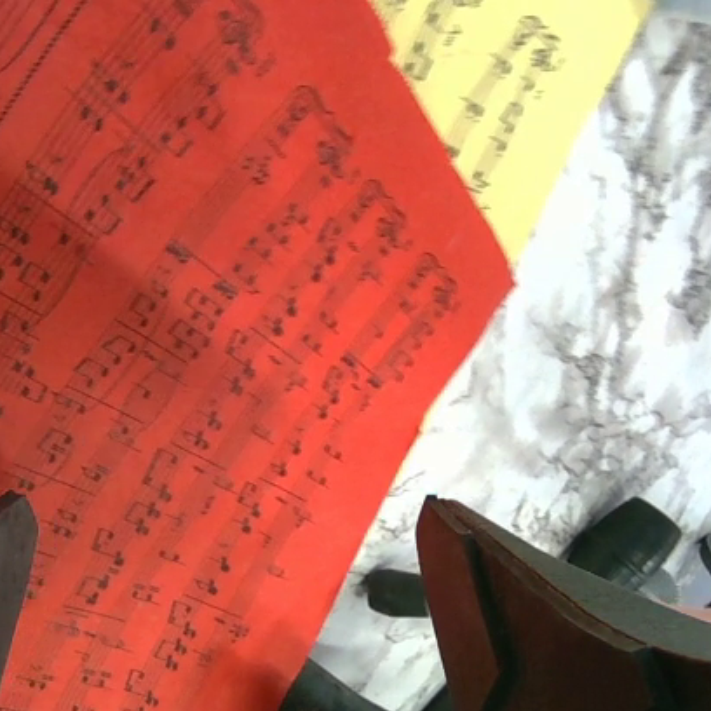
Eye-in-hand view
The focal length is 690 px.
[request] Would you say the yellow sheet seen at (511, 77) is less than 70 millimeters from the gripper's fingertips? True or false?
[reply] False.
